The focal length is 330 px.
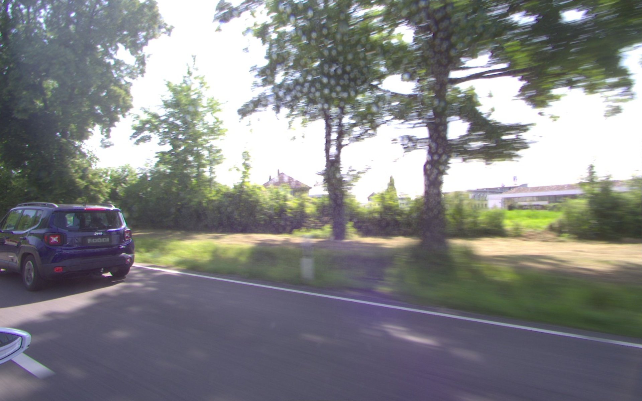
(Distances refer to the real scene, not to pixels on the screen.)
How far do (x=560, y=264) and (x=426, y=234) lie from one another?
10.7 feet

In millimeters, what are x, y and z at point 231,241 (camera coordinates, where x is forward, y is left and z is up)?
(13530, 3724, -1364)

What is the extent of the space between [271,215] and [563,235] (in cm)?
1725

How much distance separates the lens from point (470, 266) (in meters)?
7.83

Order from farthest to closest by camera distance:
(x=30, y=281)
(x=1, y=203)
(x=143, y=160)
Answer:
(x=1, y=203) → (x=143, y=160) → (x=30, y=281)

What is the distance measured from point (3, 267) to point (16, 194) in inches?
1122

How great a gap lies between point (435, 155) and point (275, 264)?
550 centimetres

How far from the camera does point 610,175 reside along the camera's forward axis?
59.8ft

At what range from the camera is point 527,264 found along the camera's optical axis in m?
8.14

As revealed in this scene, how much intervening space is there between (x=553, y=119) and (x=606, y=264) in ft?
18.8

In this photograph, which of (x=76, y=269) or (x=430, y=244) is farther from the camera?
(x=430, y=244)

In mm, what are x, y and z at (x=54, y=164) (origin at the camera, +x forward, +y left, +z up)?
(19301, 15725, 2391)

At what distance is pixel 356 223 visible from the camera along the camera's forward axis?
66.8 feet

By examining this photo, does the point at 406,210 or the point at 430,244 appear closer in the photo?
the point at 430,244

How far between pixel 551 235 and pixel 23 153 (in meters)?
30.6

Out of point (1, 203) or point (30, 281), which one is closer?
point (30, 281)

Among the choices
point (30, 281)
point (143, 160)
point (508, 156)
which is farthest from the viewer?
point (143, 160)

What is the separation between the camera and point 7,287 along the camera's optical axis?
6.37m

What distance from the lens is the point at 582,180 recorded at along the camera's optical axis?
730 inches

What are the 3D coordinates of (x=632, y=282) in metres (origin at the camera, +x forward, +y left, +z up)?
(6.66, -6.30, -1.47)

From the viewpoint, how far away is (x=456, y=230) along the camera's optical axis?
18957mm

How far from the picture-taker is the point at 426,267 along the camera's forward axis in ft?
26.6

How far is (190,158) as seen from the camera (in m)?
20.6
